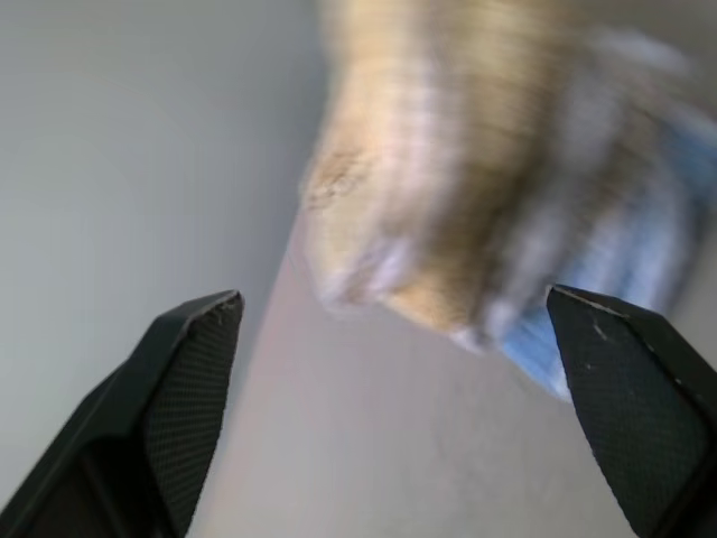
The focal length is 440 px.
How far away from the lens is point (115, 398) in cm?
6.1

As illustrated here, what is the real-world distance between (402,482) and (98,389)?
27.9 cm

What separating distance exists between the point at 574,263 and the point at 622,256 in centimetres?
2.5

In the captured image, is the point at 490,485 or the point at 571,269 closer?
the point at 571,269

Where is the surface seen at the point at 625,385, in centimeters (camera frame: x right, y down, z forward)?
(4.5, 2.0, 7.3)

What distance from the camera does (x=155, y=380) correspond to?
0.064 m

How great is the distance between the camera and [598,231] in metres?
0.151

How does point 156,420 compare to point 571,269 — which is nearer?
point 156,420

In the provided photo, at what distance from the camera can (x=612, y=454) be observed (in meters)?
0.078

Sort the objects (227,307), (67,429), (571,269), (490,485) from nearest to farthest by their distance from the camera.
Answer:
(67,429), (227,307), (571,269), (490,485)

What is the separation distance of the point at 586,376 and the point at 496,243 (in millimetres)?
69

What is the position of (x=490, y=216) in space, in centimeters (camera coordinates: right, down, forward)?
(4.5, -1.6, 14.6)

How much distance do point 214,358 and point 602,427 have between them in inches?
2.91

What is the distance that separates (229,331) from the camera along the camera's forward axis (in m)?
0.096

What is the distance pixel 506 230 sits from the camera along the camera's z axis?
147mm

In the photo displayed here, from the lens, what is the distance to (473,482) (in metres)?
0.246

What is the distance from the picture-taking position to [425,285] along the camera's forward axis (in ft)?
0.510

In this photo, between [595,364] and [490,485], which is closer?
[595,364]

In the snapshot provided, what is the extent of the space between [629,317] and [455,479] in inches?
8.53

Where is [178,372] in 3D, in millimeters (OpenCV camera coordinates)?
(-27, 17, 69)

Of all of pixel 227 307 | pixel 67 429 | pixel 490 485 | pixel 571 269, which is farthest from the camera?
pixel 490 485

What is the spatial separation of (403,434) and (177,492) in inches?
10.19

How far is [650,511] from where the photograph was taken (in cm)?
6.7
